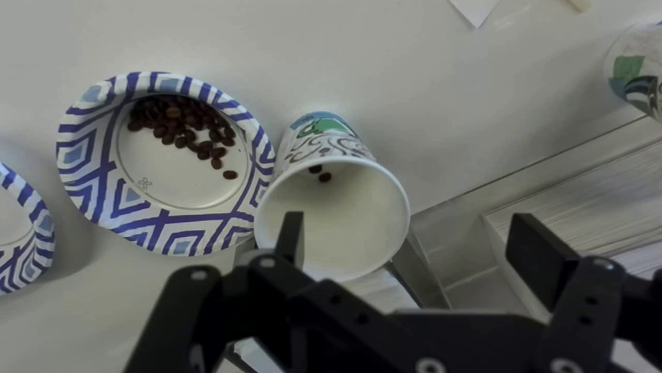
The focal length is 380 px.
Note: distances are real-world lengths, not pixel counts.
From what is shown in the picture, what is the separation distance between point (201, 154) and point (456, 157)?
21.9 cm

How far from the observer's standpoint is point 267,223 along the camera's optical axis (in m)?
0.223

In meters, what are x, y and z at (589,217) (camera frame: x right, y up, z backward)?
(0.210, -0.024, -0.312)

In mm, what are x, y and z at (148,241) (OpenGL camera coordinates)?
(-147, -43, -302)

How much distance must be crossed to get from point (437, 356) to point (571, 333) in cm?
3.1

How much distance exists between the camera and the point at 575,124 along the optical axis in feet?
1.107

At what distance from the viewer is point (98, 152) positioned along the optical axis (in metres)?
0.280

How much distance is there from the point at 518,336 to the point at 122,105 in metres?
0.277

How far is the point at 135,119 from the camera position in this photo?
28.1cm

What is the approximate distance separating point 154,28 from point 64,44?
62 millimetres

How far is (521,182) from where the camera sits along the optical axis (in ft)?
1.195

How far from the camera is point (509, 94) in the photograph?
1.028 feet

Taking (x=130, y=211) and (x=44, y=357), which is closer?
(x=130, y=211)

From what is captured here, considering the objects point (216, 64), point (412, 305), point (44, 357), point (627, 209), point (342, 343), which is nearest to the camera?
point (342, 343)

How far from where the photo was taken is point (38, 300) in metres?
0.371

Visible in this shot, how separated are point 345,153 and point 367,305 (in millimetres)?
126

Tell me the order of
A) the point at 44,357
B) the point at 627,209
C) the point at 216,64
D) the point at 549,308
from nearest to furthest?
the point at 549,308 < the point at 216,64 < the point at 627,209 < the point at 44,357

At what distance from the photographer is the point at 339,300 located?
0.298 feet

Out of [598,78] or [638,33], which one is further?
[598,78]

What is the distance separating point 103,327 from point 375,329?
424 millimetres

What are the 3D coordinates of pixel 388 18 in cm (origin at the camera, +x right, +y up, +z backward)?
(3.9, 12.1, -27.1)

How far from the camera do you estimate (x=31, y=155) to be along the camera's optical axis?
0.294m
